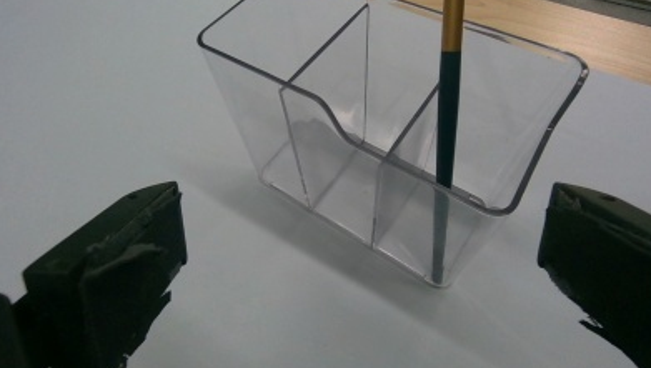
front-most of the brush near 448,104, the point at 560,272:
point at 560,272
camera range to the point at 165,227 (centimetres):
8
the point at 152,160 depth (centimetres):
24
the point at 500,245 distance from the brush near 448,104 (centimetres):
9
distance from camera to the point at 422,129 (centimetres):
15
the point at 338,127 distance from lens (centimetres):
12
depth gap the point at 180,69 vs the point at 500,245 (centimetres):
9
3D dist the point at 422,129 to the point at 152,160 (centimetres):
18
